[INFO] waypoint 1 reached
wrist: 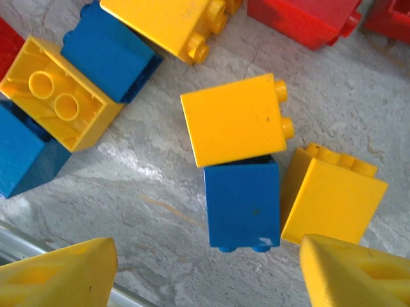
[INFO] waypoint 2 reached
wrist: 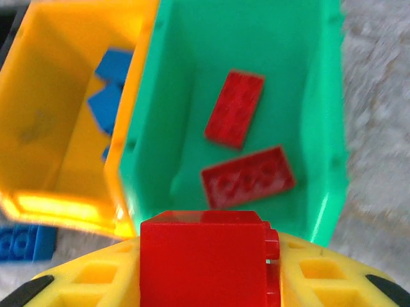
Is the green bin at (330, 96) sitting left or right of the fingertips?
right
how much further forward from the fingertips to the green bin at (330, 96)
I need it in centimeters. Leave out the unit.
6.4
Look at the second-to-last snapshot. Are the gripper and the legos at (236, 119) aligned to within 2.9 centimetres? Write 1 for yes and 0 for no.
0
